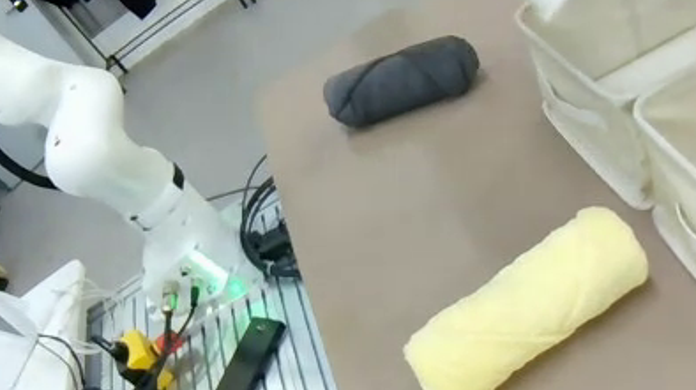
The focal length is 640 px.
Input: Teleop here, how wide is the yellow roll at pixel <527, 313> so I can set the jaws?
Output: 76 millimeters
Input: How far from the camera would you say the yellow roll at pixel <527, 313> is?
Output: 518 millimeters
